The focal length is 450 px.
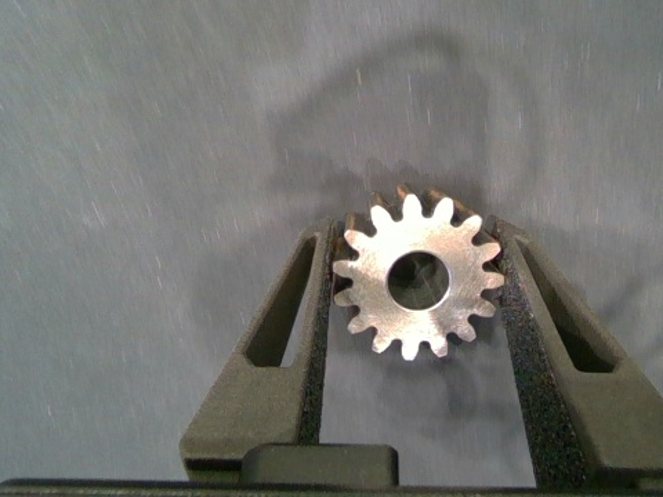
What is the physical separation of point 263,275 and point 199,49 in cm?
6.3

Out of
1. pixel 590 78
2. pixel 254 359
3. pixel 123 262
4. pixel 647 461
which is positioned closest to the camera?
pixel 647 461

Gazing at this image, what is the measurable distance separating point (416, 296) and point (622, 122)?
0.248ft

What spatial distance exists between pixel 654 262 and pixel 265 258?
4.61 inches

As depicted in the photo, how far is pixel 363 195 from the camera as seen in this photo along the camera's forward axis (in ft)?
0.41

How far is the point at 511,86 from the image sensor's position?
0.382 ft

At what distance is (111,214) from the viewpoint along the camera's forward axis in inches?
5.16

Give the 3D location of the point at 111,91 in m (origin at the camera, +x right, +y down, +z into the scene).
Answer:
(-0.057, -0.041, 0.122)

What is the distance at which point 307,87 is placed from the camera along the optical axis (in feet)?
0.39

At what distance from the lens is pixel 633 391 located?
0.223 ft

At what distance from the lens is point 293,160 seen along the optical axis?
0.12 meters

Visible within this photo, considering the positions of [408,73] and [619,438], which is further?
[408,73]

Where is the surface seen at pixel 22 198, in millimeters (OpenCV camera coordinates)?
(-84, -14, 131)

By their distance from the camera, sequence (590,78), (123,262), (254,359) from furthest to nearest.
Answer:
(123,262), (590,78), (254,359)

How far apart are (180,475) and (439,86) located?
5.79 inches

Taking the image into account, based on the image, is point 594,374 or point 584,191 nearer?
point 594,374

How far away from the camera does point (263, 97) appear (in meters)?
0.12

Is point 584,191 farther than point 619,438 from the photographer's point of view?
Yes

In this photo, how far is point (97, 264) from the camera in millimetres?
135

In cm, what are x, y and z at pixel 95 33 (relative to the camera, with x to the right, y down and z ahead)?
(-5.9, -5.4, 11.9)

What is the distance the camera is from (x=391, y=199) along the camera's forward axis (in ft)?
0.41

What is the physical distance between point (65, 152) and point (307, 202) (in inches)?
2.60

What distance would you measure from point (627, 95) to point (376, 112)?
69mm
